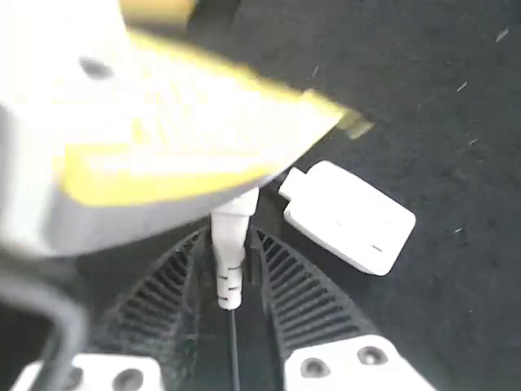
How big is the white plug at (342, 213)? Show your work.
Physical span ~ 5.5 cm
Edges: (286, 177), (400, 250)
Span in pixels = sqrt((400 - 286)**2 + (250 - 177)**2) = 135 px
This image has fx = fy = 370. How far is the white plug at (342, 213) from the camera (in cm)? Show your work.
Distance = focal length * physical span / span in pixels = 370 * 5.5 / 135 = 15.1 cm
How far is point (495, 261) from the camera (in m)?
0.178
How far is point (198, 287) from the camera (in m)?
0.107
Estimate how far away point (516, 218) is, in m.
0.182
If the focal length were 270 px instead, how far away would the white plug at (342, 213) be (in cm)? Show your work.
Distance = focal length * physical span / span in pixels = 270 * 5.5 / 135 = 11.0 cm
